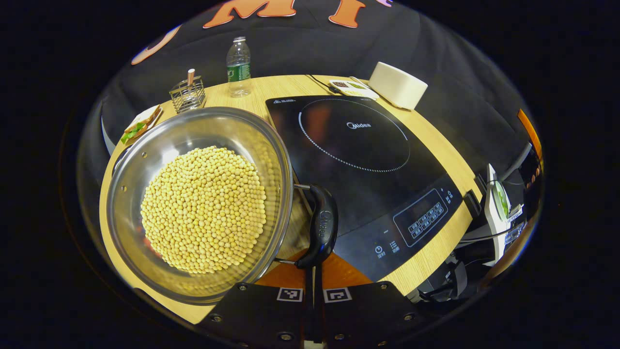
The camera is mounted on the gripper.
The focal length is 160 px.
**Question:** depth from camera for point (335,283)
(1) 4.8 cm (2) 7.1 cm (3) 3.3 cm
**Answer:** 2

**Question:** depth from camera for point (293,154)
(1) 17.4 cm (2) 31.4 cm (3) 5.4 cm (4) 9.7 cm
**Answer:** 1

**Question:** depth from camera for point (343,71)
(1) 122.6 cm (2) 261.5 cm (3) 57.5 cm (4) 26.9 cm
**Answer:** 3

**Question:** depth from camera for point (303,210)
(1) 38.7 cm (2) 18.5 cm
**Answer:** 2

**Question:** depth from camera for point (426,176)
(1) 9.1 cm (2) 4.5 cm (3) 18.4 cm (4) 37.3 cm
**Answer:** 3

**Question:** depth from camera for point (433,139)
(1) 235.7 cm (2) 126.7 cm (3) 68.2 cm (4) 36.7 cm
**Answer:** 4

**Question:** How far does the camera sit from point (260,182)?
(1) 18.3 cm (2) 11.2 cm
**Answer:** 1

